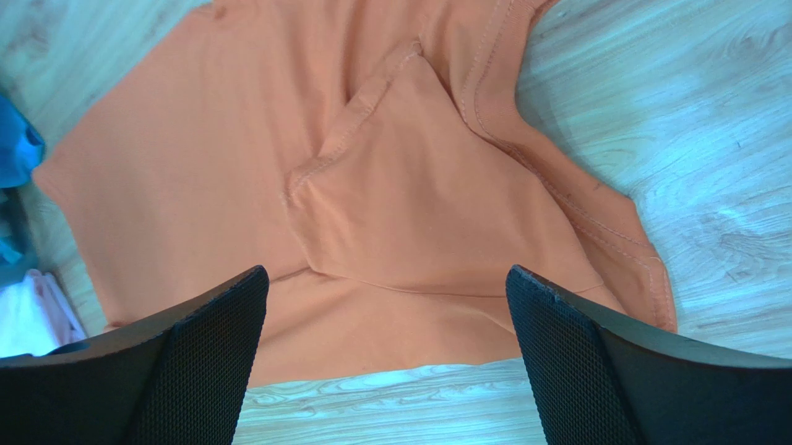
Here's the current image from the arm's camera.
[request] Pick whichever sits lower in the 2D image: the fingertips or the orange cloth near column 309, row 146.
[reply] the fingertips
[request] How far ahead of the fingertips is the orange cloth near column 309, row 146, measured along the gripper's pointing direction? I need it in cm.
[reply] 16 centimetres
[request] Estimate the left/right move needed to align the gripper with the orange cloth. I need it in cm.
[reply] 6 centimetres to the left
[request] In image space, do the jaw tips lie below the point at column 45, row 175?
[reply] yes
